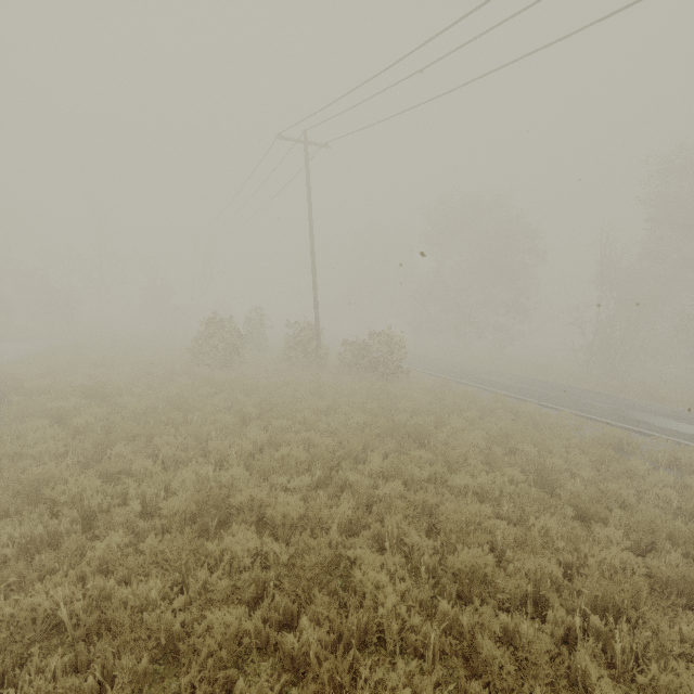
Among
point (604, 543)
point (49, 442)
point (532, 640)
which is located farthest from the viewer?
point (49, 442)

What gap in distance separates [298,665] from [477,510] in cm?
377

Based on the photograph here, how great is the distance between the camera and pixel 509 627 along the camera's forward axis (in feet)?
13.7

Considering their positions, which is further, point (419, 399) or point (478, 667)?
point (419, 399)

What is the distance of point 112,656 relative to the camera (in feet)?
10.7

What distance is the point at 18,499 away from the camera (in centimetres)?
541

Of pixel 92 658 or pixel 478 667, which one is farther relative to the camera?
pixel 478 667

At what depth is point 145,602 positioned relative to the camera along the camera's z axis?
400 cm

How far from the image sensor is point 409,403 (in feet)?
41.2

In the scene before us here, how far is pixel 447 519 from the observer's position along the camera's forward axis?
19.5 feet

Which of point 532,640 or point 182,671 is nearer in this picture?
point 182,671

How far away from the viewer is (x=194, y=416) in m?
9.70

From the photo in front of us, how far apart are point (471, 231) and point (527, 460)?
3041 cm

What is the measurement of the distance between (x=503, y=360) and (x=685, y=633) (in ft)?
94.8

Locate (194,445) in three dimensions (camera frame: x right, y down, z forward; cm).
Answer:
(-360, 232, 820)

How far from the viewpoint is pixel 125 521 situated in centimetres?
522

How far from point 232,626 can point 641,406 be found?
1997cm

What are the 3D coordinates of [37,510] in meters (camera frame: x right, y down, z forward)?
(-4.84, 2.55, 5.43)

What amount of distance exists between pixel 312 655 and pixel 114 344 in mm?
21934

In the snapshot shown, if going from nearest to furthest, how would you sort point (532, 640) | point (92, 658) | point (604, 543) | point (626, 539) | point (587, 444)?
point (92, 658) < point (532, 640) < point (604, 543) < point (626, 539) < point (587, 444)
